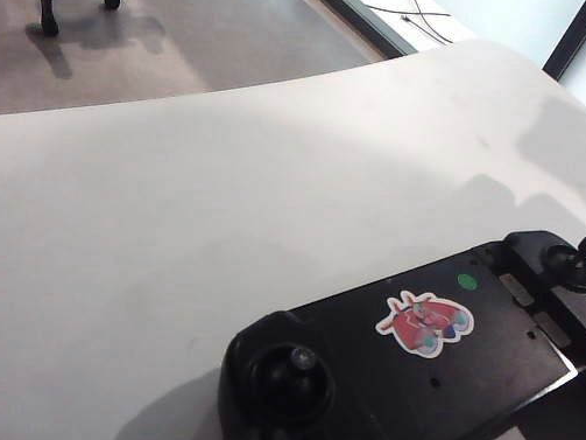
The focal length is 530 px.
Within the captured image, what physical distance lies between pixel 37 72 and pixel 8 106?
153mm

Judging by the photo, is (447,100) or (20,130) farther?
(447,100)

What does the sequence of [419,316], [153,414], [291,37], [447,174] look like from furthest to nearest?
[291,37], [447,174], [419,316], [153,414]

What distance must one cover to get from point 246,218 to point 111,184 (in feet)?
0.243

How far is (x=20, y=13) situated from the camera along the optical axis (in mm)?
1580

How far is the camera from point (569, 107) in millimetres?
483

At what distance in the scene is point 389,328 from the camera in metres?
0.234

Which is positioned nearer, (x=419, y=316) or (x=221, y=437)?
(x=221, y=437)

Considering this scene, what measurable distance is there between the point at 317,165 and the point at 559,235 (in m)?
0.174

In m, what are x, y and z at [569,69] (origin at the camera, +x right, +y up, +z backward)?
(0.725, 0.395, -1.381)

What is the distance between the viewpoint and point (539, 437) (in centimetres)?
24.9

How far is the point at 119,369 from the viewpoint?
22.5cm

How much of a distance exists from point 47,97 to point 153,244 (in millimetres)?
1261

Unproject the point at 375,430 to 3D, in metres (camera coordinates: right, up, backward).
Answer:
(0.030, -0.077, -0.191)

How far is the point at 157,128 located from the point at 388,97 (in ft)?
0.612

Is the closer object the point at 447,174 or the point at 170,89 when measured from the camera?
the point at 447,174

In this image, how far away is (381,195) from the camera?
340 millimetres

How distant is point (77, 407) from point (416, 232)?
20.8 cm

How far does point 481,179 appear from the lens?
0.378 meters

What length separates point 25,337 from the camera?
22.4cm

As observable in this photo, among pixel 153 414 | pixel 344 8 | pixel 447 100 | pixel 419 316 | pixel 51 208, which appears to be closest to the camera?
pixel 153 414

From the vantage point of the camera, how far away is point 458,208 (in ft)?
1.147

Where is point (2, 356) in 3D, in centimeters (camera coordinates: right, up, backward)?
(-11.6, -5.5, -21.7)
